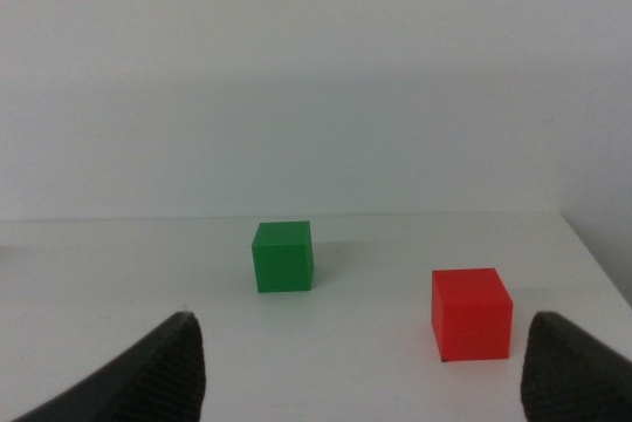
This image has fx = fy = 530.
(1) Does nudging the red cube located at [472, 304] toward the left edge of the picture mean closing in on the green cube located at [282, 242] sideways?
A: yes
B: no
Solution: A
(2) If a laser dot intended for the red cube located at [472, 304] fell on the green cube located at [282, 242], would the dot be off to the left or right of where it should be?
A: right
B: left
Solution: B
